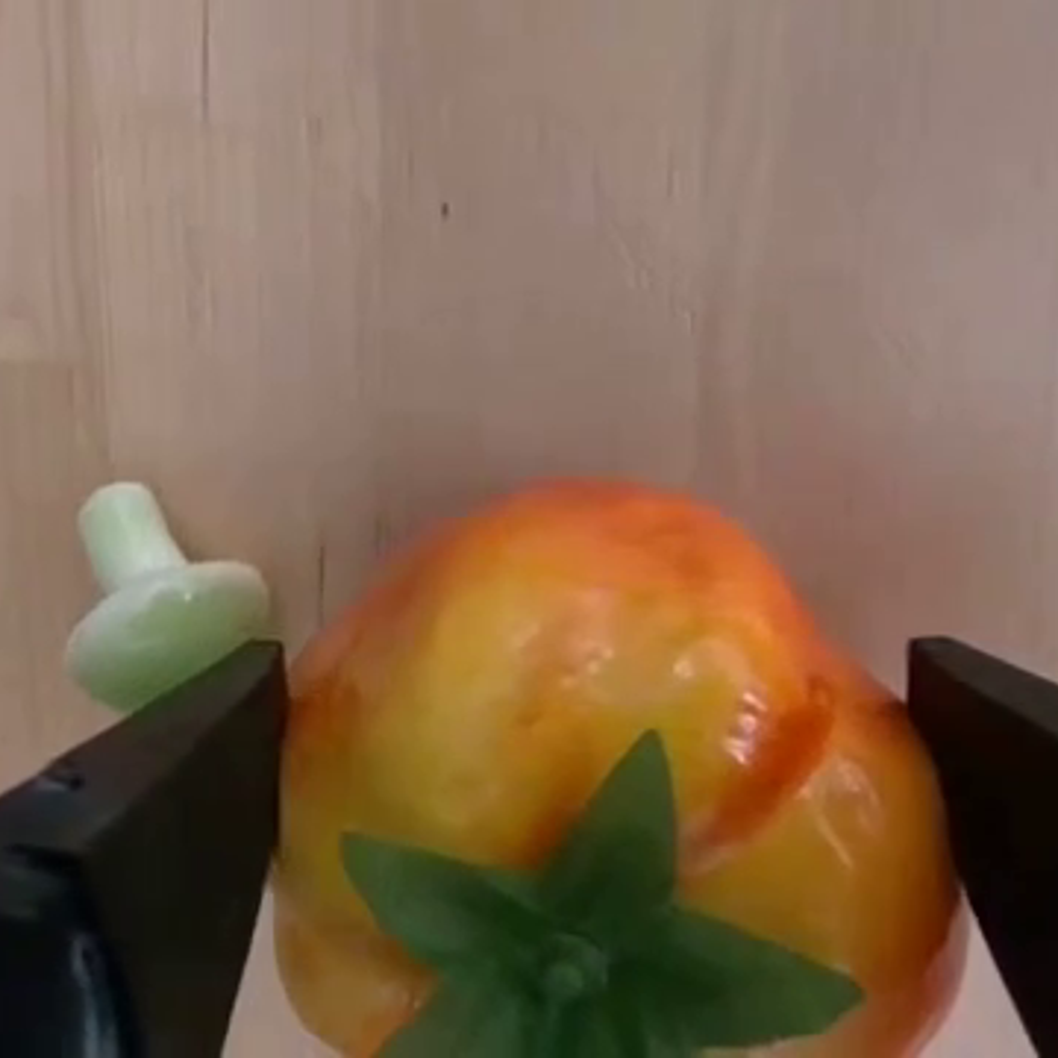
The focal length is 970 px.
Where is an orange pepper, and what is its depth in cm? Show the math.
Pixel: (589, 618)
Endpoints: (287, 767), (930, 771)
Size in pixels = sqrt((930 - 287)**2 + (771 - 767)**2) = 643 px
True size ~ 6.4 cm
Depth = focal length * true size / size in pixels = 970 * 6.4 / 643 = 9.7 cm
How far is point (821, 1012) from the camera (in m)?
0.084
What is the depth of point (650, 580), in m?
0.095
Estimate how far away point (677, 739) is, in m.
0.088
